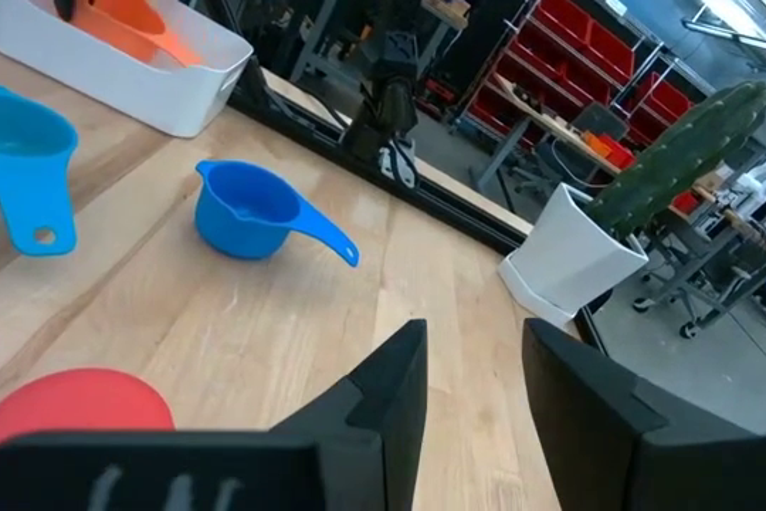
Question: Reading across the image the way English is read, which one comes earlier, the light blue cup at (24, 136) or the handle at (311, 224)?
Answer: the light blue cup

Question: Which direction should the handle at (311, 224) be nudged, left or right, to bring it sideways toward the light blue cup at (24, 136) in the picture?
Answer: left

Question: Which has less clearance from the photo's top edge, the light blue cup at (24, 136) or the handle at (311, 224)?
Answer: the light blue cup

